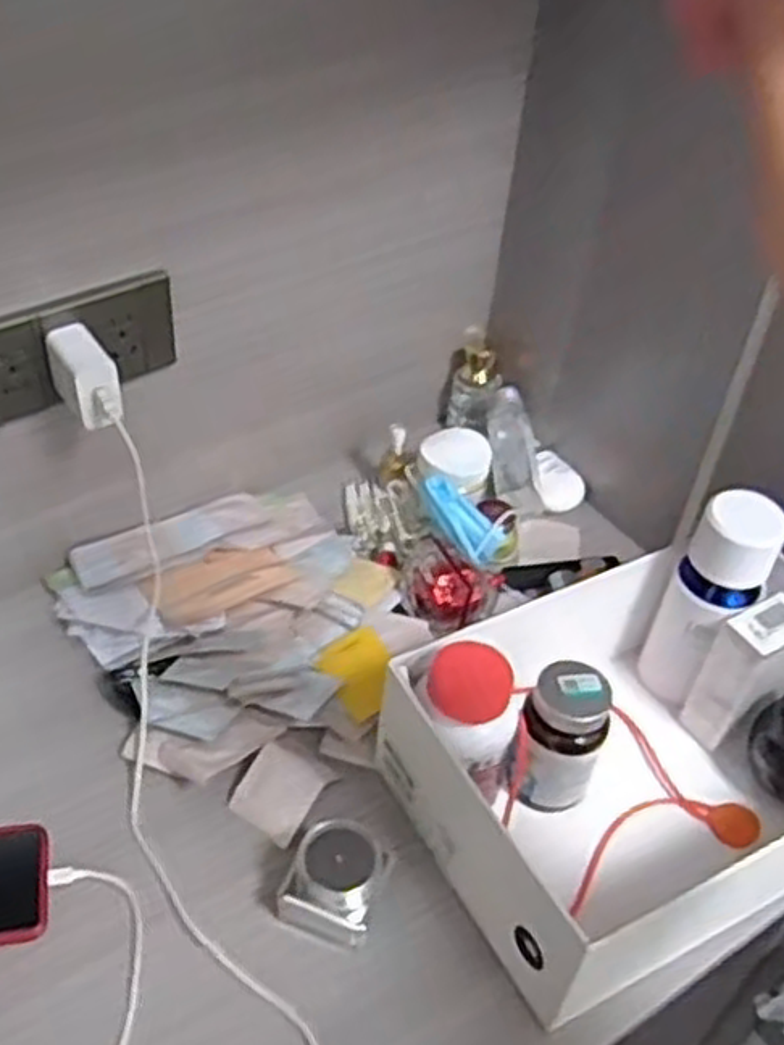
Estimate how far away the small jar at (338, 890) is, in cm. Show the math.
Opposite edges: (353, 820), (314, 935)
True size ≈ 7.4 cm
Size in pixels = sqrt((353 - 314)^2 + (935 - 820)^2) = 121 px
Focal length ≈ 1070 px
Depth = focal length * true size / size in pixels = 1070 * 7.4 / 121 = 65.4 cm
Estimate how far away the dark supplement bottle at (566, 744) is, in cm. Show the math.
Opposite edges: (581, 662), (540, 811)
True size ≈ 10.0 cm
Size in pixels = sqrt((581 - 540)^2 + (811 - 662)^2) = 155 px
Depth = focal length * true size / size in pixels = 1070 * 10.0 / 155 = 69.0 cm
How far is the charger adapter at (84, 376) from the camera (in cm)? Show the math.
Opposite edges: (72, 323), (99, 429)
True size ≈ 7.3 cm
Size in pixels = sqrt((99 - 72)^2 + (429 - 323)^2) = 109 px
Depth = focal length * true size / size in pixels = 1070 * 7.3 / 109 = 71.7 cm
